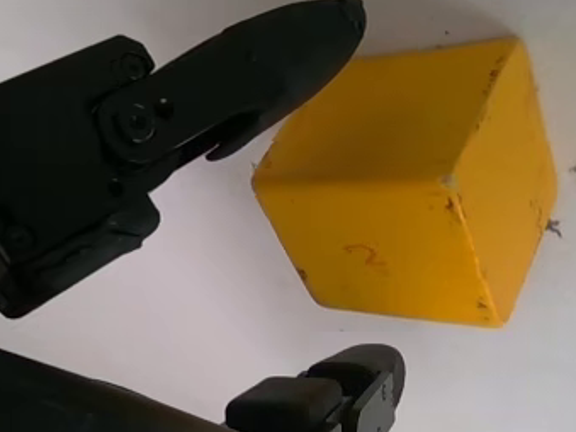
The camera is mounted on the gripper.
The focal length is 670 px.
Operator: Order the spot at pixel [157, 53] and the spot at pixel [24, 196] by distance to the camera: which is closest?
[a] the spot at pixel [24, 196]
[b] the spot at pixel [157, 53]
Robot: [a] the spot at pixel [24, 196]
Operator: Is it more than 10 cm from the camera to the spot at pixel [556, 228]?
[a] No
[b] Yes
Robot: [b] Yes
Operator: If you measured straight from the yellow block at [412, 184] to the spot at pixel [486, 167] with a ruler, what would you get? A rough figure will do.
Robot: 2 cm
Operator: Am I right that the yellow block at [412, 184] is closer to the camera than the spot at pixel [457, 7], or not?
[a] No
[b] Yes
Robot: [b] Yes
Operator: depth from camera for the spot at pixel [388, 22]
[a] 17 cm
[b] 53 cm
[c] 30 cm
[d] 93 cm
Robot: [a] 17 cm
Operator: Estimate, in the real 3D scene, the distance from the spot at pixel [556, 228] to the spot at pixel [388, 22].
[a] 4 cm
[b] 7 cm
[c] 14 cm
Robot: [b] 7 cm
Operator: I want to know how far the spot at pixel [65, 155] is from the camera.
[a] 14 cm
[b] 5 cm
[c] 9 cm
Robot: [c] 9 cm
